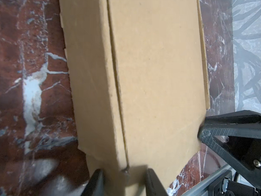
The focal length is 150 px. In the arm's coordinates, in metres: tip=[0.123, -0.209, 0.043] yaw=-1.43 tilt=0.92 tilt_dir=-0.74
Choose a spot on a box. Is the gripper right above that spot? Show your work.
Box: at (153, 55)
Going straight down, the gripper lands at: (123, 178)
Offset right in the picture: about 0.017 m
Offset up in the picture: about 0.077 m
Picture right, in the arm's axes = (cos(yaw), sin(yaw)) = (cos(-1.43), sin(-1.43)) = (0.140, -0.990)
Picture up, in the arm's axes = (-sin(yaw), cos(yaw)) = (0.990, 0.140)
Move = offset right * picture right + offset up * picture up = 0.017 * (0.140, -0.990) + 0.077 * (0.990, 0.140) = (0.079, -0.006) m
Target = tip + move = (0.123, -0.209) + (0.079, -0.006) = (0.202, -0.215) m
Length of the move = sqrt(0.079^2 + (-0.006)^2) = 0.079 m
Lined up (within 0.02 m)? 0.079 >= 0.02, so no
